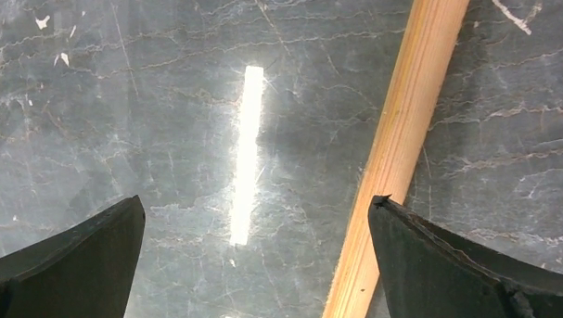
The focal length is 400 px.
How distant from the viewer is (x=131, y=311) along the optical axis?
0.880 feet

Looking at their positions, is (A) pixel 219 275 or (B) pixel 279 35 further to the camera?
(A) pixel 219 275

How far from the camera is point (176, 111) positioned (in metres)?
0.22

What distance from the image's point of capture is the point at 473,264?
0.282 feet

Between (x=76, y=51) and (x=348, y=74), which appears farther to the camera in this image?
(x=76, y=51)

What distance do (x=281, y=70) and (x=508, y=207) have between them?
0.13 metres

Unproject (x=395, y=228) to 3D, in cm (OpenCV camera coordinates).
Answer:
(3.4, 2.1, 12.3)

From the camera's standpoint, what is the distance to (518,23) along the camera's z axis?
0.17m

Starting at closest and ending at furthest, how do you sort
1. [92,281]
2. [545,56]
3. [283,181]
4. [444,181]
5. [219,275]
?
[92,281]
[545,56]
[444,181]
[283,181]
[219,275]

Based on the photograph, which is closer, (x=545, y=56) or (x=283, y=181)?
(x=545, y=56)

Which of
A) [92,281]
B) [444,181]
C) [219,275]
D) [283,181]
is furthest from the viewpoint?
[219,275]

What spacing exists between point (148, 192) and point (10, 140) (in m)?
0.11

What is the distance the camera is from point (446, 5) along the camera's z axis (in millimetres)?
172

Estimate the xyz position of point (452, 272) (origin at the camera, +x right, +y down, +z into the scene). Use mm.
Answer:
(37, 24, 88)

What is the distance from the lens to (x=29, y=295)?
0.07 meters

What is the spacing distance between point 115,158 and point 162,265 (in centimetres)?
7.4

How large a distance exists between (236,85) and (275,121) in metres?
0.03

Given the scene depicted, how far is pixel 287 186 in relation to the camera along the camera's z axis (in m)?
0.22

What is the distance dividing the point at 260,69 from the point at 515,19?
11.4 centimetres

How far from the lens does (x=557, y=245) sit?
0.19 metres

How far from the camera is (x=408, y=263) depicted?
0.11 m

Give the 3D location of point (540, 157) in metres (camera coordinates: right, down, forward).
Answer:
(0.114, -0.001, 0.183)

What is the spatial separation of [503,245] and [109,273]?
6.94 inches
